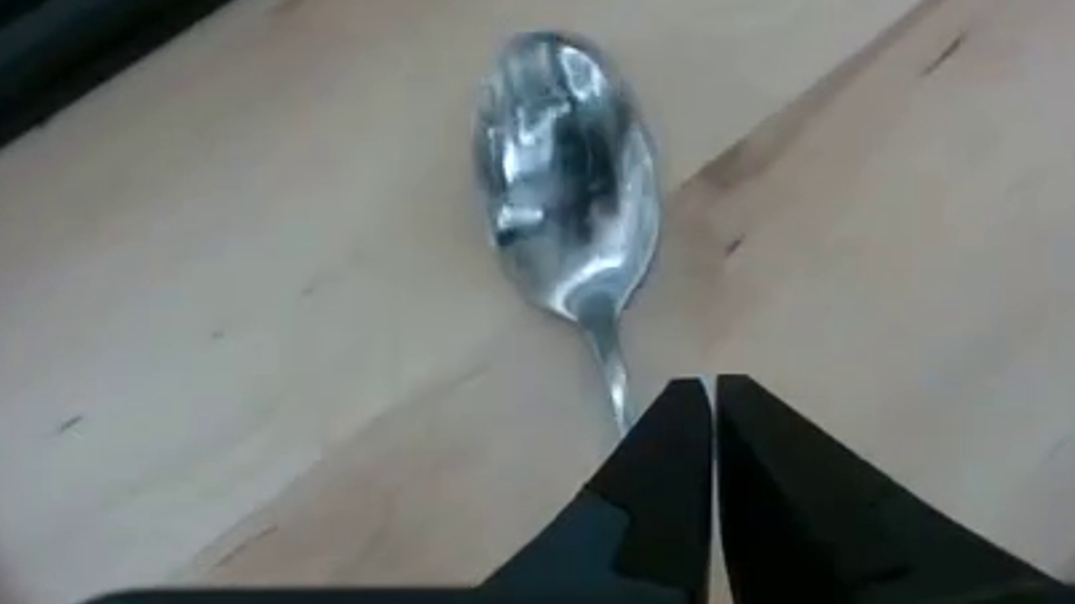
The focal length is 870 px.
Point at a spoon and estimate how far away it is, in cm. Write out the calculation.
Pixel: (562, 148)
Endpoints: (493, 241), (657, 223)
Size in the image = √((657 − 493)² + (241 − 223)²) = 165 px
Physical size ≈ 3.3 cm
Depth = focal length × physical size / size in the image = 870 × 3.3 / 165 = 17.4 cm
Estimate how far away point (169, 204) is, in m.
0.178
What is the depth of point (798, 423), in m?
0.090
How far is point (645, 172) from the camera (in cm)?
17.7
